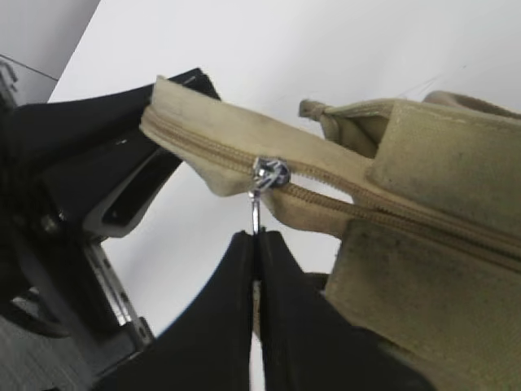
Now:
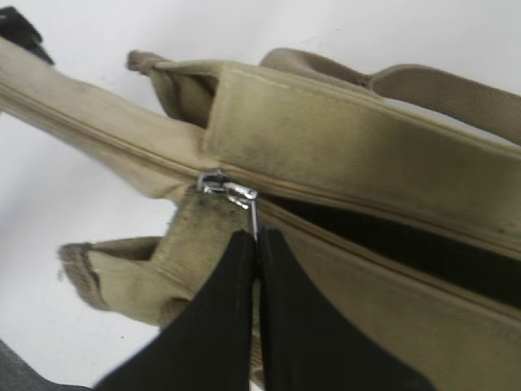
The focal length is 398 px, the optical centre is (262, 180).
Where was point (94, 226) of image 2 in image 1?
hidden
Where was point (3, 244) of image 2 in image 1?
[144, 275]
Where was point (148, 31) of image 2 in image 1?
[276, 79]
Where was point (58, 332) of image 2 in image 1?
hidden
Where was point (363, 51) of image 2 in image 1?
[506, 85]
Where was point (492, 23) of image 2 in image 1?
out of view
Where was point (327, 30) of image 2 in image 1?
[463, 65]
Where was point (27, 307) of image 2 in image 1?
hidden
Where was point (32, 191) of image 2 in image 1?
[170, 227]
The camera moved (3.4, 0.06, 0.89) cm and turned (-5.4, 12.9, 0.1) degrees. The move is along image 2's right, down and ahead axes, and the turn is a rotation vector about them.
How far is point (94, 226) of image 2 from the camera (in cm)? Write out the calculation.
In image 1: hidden, so can't triangulate
Depth ~ 40.8 cm
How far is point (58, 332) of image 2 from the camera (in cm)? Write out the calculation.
In image 1: hidden, so can't triangulate
Depth ~ 41.0 cm
